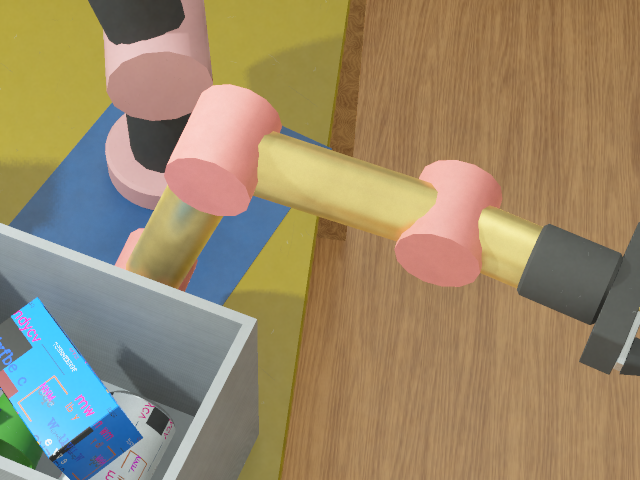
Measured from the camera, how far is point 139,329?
1.184 m

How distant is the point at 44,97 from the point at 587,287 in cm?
74.9

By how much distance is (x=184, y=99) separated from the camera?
1.292 meters

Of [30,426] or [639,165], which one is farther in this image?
[639,165]

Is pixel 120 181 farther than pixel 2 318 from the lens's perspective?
Yes

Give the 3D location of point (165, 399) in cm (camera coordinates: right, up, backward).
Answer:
(-15.0, -15.4, -128.5)

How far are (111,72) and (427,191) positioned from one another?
372 millimetres

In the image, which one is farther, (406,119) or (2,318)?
(406,119)

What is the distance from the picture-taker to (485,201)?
1.042 meters

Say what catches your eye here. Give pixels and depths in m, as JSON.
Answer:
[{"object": "box", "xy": [60, 395], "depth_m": 1.095}]

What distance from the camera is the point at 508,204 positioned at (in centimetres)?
255.8

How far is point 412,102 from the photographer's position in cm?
269.3

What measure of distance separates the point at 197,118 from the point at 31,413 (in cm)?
28.9

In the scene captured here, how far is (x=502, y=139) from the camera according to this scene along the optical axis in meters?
2.647

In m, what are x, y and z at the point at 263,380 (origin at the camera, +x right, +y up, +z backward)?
(-0.056, -0.140, -1.319)

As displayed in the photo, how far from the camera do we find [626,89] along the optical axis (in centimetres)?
273.0

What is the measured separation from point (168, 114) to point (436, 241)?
39.5 cm

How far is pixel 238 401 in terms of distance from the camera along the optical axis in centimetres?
114.3
